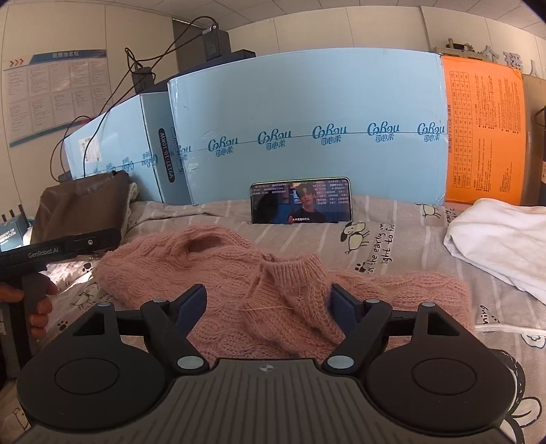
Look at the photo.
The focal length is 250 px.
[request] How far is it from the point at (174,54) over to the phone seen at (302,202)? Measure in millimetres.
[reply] Straight line: 3445 millimetres.
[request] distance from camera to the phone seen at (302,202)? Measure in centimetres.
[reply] 39.4 centimetres from the camera.
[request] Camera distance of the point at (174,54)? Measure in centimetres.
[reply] Close to 267.2 centimetres.
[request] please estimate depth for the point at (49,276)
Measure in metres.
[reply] Approximately 0.326 metres.
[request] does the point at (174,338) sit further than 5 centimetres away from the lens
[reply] Yep.
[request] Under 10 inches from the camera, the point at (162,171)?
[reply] Nope.
